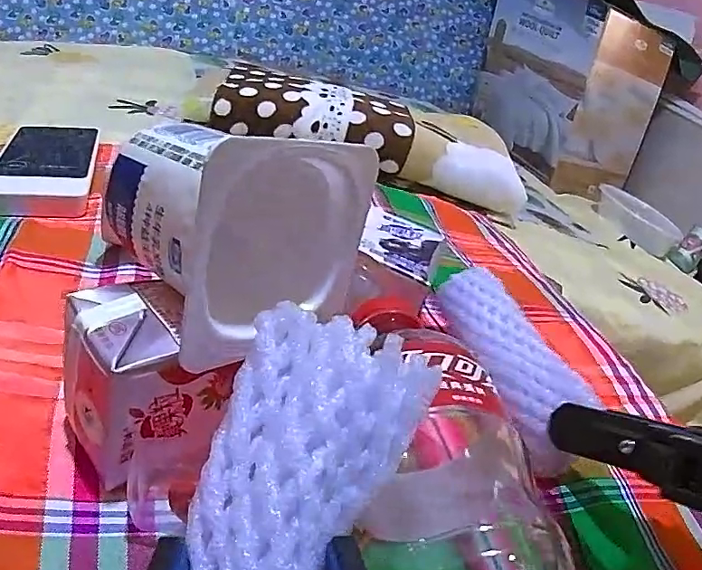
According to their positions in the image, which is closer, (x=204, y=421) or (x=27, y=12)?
(x=204, y=421)

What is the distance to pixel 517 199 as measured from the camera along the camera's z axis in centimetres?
82.7

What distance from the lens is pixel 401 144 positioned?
0.774m

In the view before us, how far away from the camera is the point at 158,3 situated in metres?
1.170

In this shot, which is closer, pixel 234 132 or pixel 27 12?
pixel 234 132

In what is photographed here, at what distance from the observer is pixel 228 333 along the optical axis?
0.472ft

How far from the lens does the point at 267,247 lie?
146 millimetres

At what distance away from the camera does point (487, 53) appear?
144.8 centimetres

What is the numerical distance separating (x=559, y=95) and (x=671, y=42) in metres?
0.376

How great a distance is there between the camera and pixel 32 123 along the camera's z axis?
65.8 centimetres

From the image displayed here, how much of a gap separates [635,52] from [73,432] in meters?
1.400

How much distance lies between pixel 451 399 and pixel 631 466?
73 millimetres

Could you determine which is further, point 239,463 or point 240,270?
point 240,270

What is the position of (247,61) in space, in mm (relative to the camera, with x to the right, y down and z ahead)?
(-236, -578, 1326)

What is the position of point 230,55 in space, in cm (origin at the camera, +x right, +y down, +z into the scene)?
(-27.5, -58.9, 130.5)

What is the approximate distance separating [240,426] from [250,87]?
2.367 feet

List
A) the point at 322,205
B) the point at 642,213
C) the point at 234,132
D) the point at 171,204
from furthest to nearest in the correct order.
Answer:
the point at 642,213 → the point at 234,132 → the point at 322,205 → the point at 171,204

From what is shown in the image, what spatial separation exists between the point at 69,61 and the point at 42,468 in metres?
1.113

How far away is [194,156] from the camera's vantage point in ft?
0.450

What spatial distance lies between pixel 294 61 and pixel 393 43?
10.78 inches

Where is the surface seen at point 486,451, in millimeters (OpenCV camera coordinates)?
(40, 46, 152)

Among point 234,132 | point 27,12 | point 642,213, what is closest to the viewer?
point 234,132

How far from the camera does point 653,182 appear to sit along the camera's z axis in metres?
1.363
